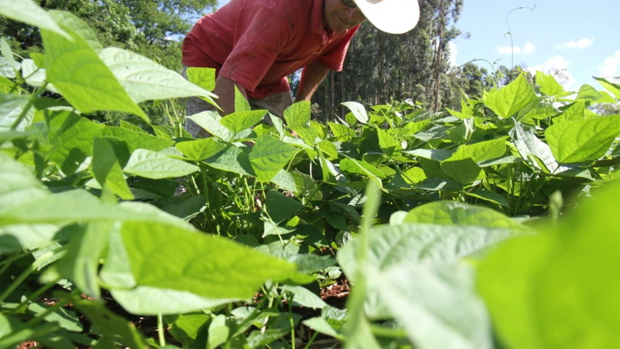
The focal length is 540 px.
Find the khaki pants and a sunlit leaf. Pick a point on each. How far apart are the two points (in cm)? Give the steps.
Khaki pants: pixel (262, 103), depth ≈ 193.8 cm
Sunlit leaf: pixel (148, 77), depth ≈ 48.1 cm
Offset in the image plane ≈ 17.0 cm
Depth offset = 193.8 − 48.1 = 145.7 cm
Distance = √(offset in the image plane² + depth offset²) = √(17.0² + 145.7²) = 146.7 cm
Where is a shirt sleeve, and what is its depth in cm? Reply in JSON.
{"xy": [255, 46], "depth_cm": 148.2}
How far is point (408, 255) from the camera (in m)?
0.39
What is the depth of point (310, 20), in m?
1.69
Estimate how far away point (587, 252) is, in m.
0.31
